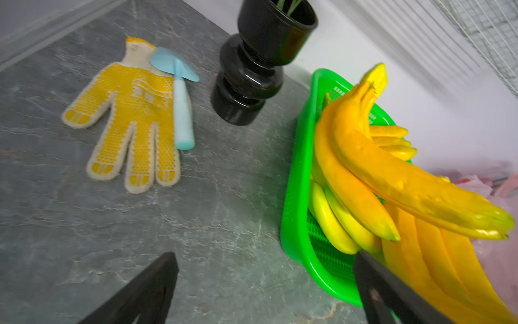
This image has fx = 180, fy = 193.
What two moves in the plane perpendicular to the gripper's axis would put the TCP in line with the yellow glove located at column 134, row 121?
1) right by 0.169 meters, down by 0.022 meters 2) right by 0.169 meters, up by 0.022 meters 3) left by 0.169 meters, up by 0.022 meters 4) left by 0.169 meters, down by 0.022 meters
3) left by 0.169 meters, up by 0.022 meters

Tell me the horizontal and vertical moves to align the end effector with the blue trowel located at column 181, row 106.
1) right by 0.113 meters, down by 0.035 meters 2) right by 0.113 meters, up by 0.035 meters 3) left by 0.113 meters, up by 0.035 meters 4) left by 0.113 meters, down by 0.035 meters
3) left by 0.113 meters, up by 0.035 meters

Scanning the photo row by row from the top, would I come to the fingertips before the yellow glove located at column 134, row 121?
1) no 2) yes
1) no

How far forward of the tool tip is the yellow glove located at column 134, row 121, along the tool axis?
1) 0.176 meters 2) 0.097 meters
1) 0.176 meters

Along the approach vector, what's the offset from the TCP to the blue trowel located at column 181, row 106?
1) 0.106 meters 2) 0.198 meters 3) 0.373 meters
2) 0.198 meters

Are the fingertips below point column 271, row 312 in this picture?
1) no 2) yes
1) no

